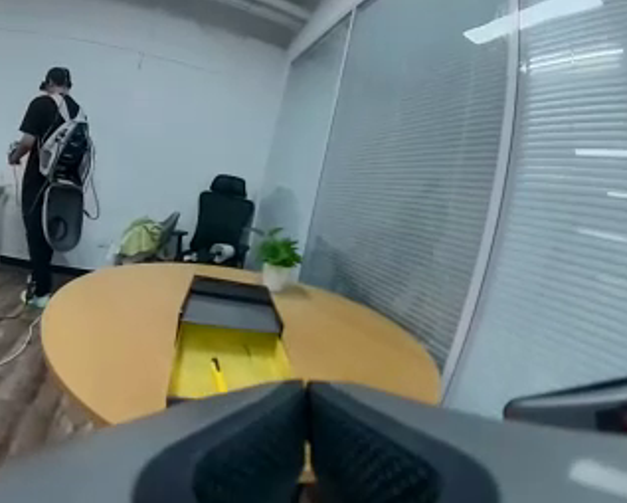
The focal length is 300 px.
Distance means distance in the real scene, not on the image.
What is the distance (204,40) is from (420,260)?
2.742m

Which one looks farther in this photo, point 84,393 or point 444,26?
point 444,26

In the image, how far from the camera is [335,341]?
746 millimetres

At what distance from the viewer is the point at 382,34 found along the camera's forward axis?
4.238ft

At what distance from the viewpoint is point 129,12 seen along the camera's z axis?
194.6 centimetres

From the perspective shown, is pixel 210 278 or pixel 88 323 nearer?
pixel 88 323

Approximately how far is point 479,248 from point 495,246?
0.046m

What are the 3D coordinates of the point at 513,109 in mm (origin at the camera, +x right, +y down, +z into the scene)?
(565, -387, 704)

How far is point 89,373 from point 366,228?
1.101 m

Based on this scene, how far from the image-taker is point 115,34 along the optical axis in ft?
6.406

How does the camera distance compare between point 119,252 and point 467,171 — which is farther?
point 119,252

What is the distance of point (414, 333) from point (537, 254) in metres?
0.465

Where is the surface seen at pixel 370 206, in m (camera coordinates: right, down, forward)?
(0.247, -0.189, 1.258)

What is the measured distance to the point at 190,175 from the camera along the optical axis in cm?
252.2

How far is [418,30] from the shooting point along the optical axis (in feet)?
3.517

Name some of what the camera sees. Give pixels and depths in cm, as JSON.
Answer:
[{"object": "box", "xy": [220, 359], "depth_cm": 51.7}]

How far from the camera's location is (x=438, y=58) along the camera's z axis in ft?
3.200

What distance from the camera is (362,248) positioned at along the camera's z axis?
1276mm
